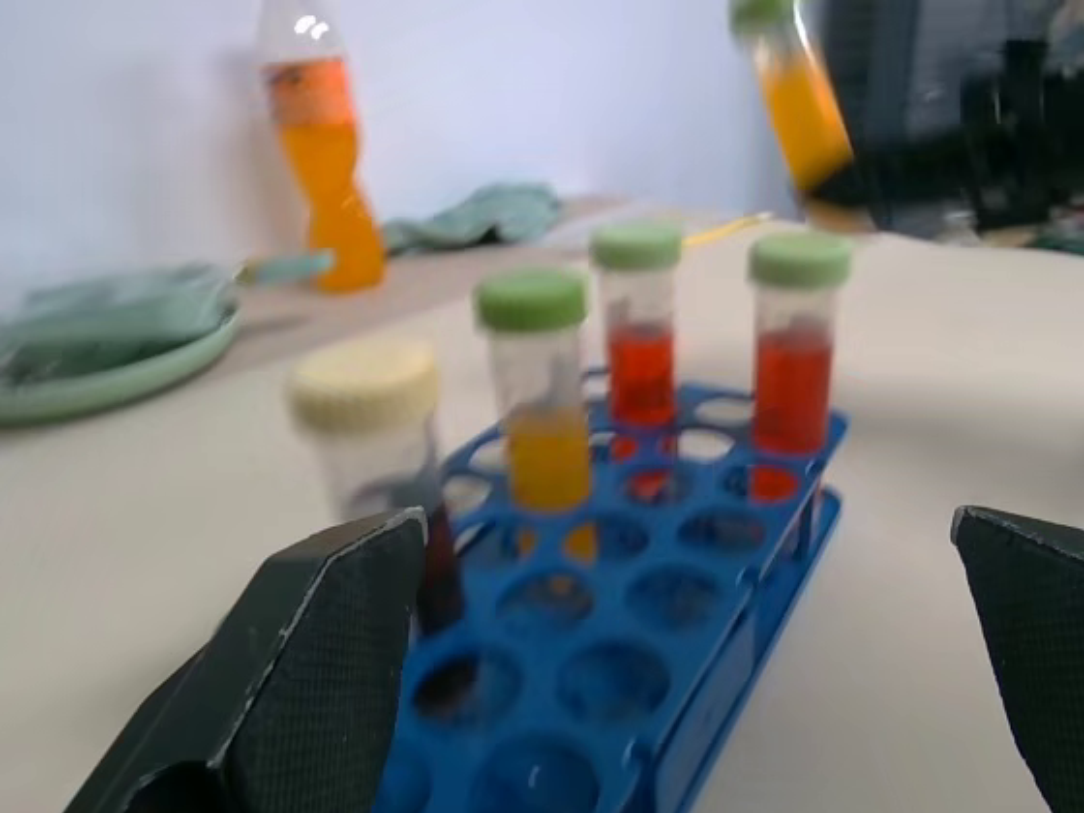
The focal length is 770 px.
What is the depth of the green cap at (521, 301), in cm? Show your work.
Actual span: about 3.2 cm
Endpoints: (475, 301), (585, 301)
Apparent span = 585 - 475 = 110 px
Depth = focal length * actual span / apparent span = 770 * 3.2 / 110 = 22.4 cm
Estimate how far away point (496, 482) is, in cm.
27.0
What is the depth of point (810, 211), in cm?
32.7
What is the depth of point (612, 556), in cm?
24.0
